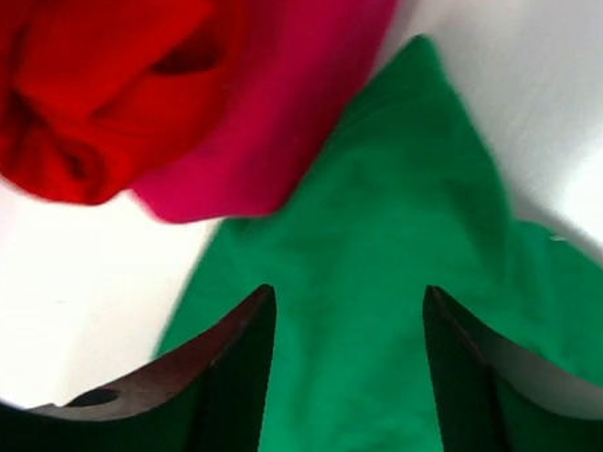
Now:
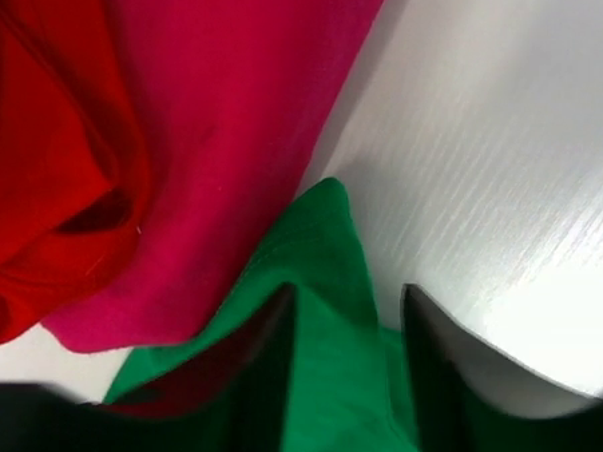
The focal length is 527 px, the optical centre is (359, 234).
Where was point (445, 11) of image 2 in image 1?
out of view
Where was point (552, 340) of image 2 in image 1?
out of view
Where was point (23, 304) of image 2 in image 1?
[119, 158]
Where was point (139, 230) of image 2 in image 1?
[228, 83]
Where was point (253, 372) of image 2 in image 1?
on the gripper
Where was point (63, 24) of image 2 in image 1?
out of view
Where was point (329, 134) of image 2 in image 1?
out of view
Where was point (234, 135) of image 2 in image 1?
out of view
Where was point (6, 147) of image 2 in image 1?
out of view
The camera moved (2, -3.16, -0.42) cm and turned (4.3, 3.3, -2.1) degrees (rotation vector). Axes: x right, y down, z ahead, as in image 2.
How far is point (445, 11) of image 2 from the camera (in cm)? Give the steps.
In image 1: out of view, so can't triangulate
Depth ≈ 16.2 cm
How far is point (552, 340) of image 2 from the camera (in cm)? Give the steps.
In image 1: out of view, so can't triangulate
Depth ≈ 19.3 cm
